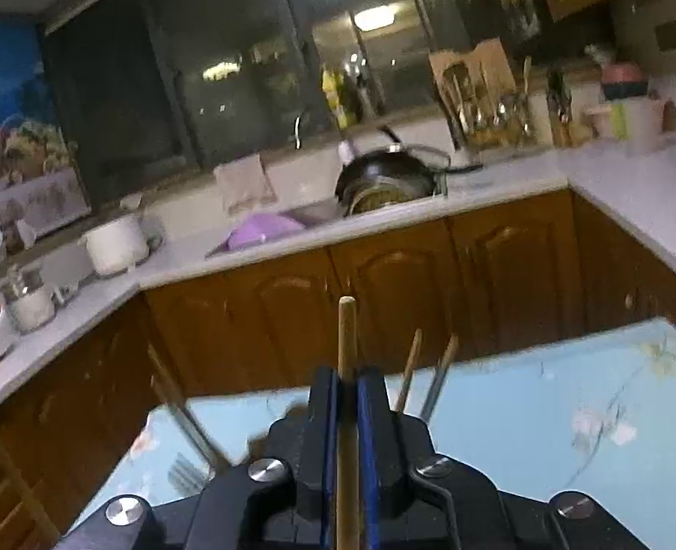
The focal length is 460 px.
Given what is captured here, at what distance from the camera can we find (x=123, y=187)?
85.34 inches

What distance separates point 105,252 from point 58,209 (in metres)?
0.55

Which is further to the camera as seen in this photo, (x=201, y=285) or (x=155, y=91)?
(x=155, y=91)

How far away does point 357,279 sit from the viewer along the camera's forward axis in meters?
1.36

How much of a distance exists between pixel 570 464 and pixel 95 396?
4.113 feet

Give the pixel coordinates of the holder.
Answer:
(262, 441)

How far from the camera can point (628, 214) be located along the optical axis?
0.72 meters

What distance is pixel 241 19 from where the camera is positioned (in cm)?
184.4

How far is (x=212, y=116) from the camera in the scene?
6.607 feet

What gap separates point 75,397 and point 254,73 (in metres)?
1.54

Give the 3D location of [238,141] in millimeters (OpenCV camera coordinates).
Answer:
(-462, -611, 2033)

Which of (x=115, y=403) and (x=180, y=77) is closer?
(x=115, y=403)

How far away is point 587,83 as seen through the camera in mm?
1485

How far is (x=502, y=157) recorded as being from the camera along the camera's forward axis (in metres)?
1.51

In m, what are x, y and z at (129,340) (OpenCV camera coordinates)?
(-0.689, 0.221, 1.403)

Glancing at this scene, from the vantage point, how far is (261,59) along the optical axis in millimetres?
1900

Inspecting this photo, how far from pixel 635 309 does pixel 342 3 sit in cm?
170.0
